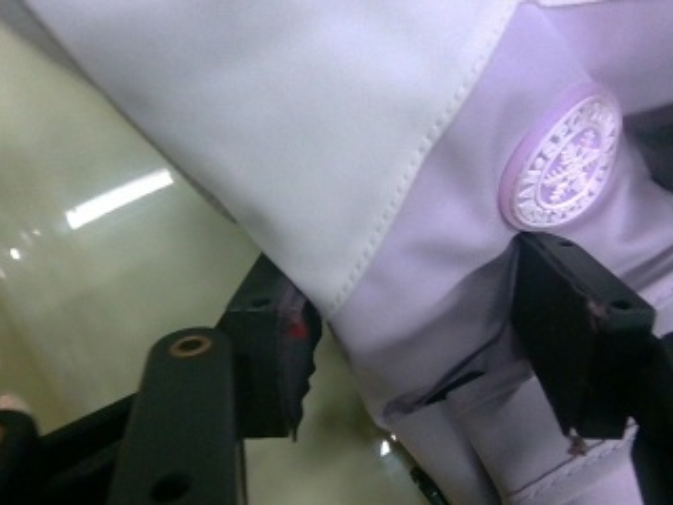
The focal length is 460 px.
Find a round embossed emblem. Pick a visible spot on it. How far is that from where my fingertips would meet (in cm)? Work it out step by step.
Where the fingertips would meet: at (418, 278), depth ~ 11.2 cm
Round embossed emblem: at (562, 158), depth ~ 8.0 cm
Forward = object depth - fingertip depth = 8.0 - 11.2 = -3.2 cm
Right of the fingertips ~ 2.3 cm
Down from the fingertips ~ -2.3 cm
Distance = sqrt(forward**2 + right**2 + down**2) = sqrt((-3.2)**2 + 2.3**2 + (-2.3)**2) = 4.6 cm
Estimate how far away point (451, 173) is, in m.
0.077
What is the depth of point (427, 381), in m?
0.089
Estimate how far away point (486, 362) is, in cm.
8.9
